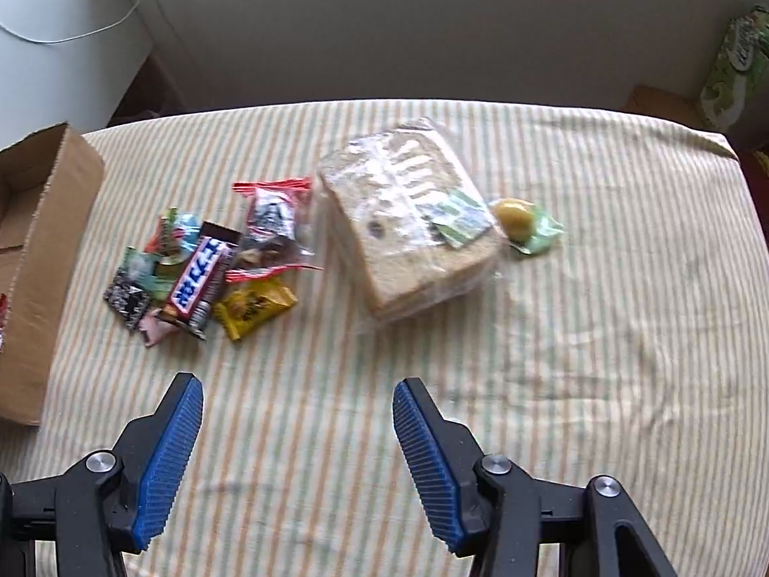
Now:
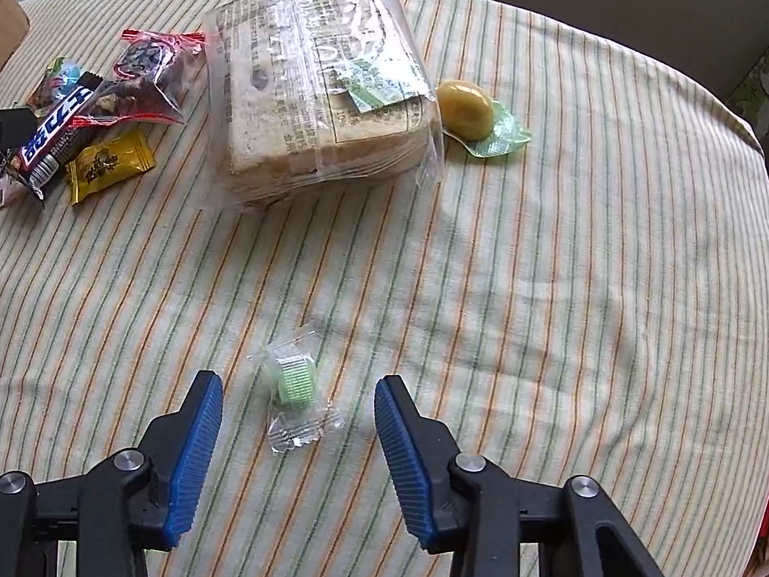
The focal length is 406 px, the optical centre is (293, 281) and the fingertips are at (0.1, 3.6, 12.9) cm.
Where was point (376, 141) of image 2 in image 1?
[470, 268]
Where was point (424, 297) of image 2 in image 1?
[513, 361]
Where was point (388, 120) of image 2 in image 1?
[474, 250]
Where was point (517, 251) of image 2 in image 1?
[564, 314]
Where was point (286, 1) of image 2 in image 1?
[376, 158]
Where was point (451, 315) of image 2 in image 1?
[531, 369]
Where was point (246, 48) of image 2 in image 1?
[362, 207]
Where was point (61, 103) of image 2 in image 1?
[195, 254]
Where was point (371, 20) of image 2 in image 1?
[447, 172]
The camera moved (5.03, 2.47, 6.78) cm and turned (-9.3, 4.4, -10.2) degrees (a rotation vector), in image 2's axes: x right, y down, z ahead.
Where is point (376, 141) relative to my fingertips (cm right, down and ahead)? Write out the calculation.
In image 1: (470, 268)
Lens distortion: too large to triangulate
Estimated depth: about 13.0 cm
Right of the camera: about 2.8 cm
Down from the camera: about -4.8 cm
From the fingertips = (right, down, depth) - fingertips = (2.8, -4.8, 13.0) - (0.1, 3.6, 12.9) = (2.7, -8.4, 0.1) cm
Between the fingers? no
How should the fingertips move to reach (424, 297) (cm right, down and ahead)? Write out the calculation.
In image 1: (513, 361)
Lens distortion: too large to triangulate
Estimated depth: about 14.3 cm
Right of the camera: about 4.8 cm
Down from the camera: about 0.6 cm
From the fingertips = (right, down, depth) - fingertips = (4.8, 0.6, 14.3) - (0.1, 3.6, 12.9) = (4.7, -3.0, 1.4) cm
Between the fingers? no
